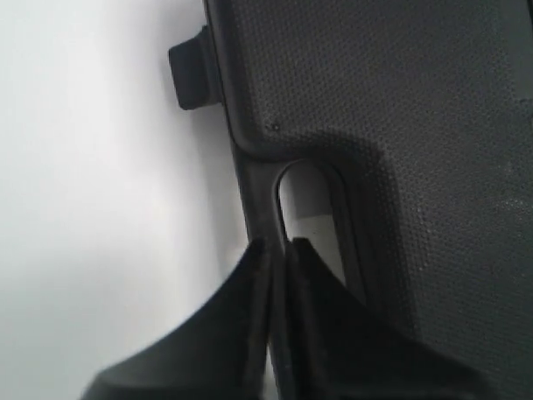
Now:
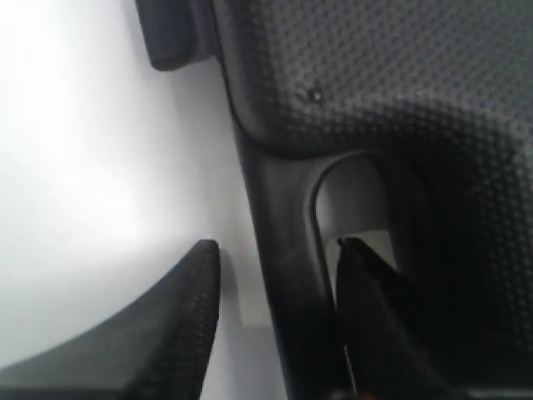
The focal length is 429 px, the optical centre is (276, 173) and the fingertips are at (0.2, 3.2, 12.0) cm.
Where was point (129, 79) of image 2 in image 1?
[163, 114]
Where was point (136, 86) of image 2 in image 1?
[166, 119]
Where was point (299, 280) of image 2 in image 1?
[268, 233]
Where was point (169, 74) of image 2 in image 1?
[190, 112]
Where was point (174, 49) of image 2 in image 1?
[194, 96]
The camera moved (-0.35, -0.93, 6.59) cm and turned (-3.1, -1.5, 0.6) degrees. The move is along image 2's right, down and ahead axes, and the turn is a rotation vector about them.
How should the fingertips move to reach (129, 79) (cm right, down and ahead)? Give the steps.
In image 1: (163, 114)
Lens distortion: small
Corrected for the turn = (163, 114) rotated by (3.1, 1.5, -0.6) degrees = (173, 92)
Shift in x = 173 − 129 = 44 px
Pixels from centre = 173 − 276 = -103 px
Depth = (focal length × move right − pixels from centre × move ahead) / shift = (429 × (-0.35) − (-103) × 6.59) / 44 = (-150.15 − (-678.77)) / 44 = 528.62 / 44 = 12.0 cm
Right of the camera = (x − centre x) × depth / focal length = (129 − 276) × 12.0 / 429 = -4.1 cm
Down from the camera = (y − centre y) × depth / focal length = (79 − 173) × 12.0 / 429 = -2.6 cm
From the fingertips = (right, down, depth) − fingertips = (-4.1, -2.6, 12.0) − (0.2, 3.2, 12.0) = (-4.3, -5.8, 0.0) cm
Is that point where the fingertips would close? no
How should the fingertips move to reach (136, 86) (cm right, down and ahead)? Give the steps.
In image 1: (166, 119)
Lens distortion: small
Corrected for the turn = (166, 119) rotated by (3.1, 1.5, -0.6) degrees = (176, 97)
Shift in x = 176 − 136 = 40 px
Pixels from centre = 176 − 276 = -100 px
Depth = (focal length × move right − pixels from centre × move ahead) / shift = (429 × (-0.35) − (-100) × 6.59) / 40 = (-150.15 − (-659)) / 40 = 508.85 / 40 = 12.7 cm
Right of the camera = (x − centre x) × depth / focal length = (136 − 276) × 12.7 / 429 = -4.1 cm
Down from the camera = (y − centre y) × depth / focal length = (86 − 173) × 12.7 / 429 = -2.6 cm
From the fingertips = (right, down, depth) − fingertips = (-4.1, -2.6, 12.7) − (0.2, 3.2, 12.0) = (-4.3, -5.8, 0.7) cm
Is that point where the fingertips would close? no
